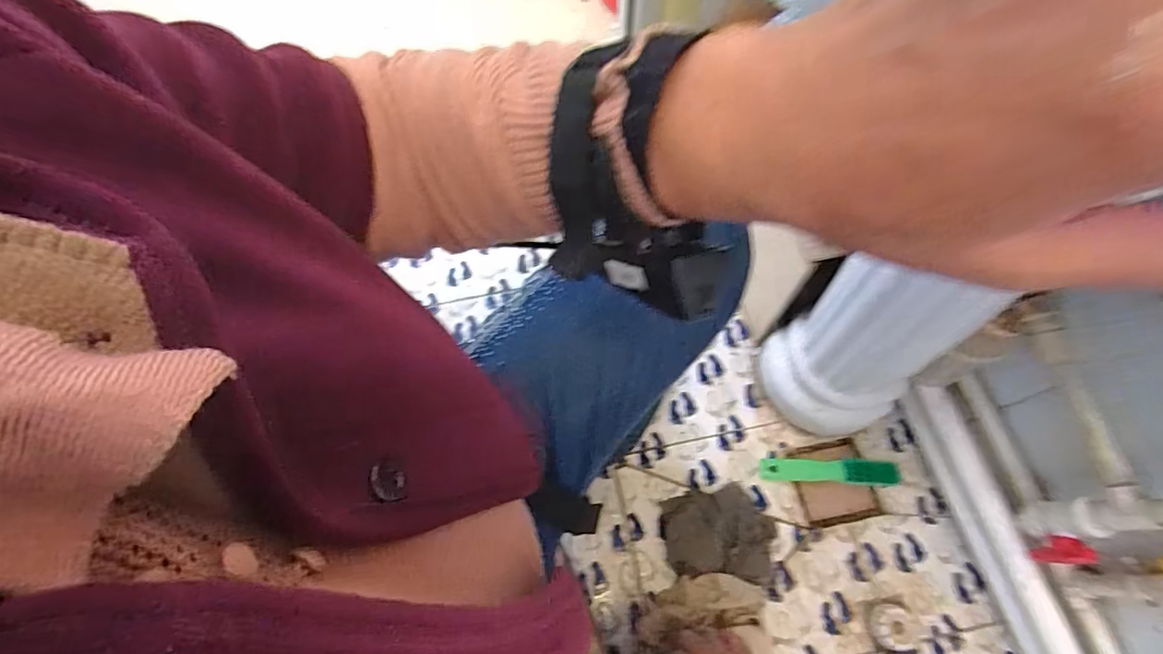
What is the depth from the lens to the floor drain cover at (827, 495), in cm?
76.8
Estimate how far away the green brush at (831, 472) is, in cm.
76.5
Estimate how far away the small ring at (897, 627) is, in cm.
67.9
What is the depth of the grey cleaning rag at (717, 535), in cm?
71.7
